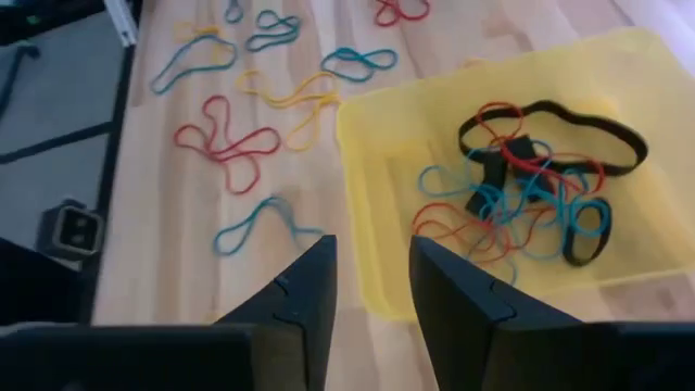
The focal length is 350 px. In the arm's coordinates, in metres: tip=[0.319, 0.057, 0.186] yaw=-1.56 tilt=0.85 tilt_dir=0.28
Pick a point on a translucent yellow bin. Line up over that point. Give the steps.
Translucent yellow bin: pixel (614, 76)
Going straight down, the gripper lands at: (430, 321)
Gap right in the picture: about 0.179 m
Gap up in the picture: about 0.197 m
Picture right, in the arm's axes = (cos(yaw), sin(yaw)) = (cos(-1.56), sin(-1.56)) = (0.011, -1.000)
Picture up, in the arm's axes = (-sin(yaw), cos(yaw)) = (1.000, 0.011)
Move = gap right * picture right + gap up * picture up = 0.179 * (0.011, -1.000) + 0.197 * (1.000, 0.011) = (0.199, -0.177) m
Goal = tip + move = (0.319, 0.057) + (0.199, -0.177) = (0.518, -0.120) m
Length of the move = sqrt(0.199^2 + (-0.177)^2) = 0.266 m
Already lined up (within 0.02 m)? 0.266 >= 0.02, so no
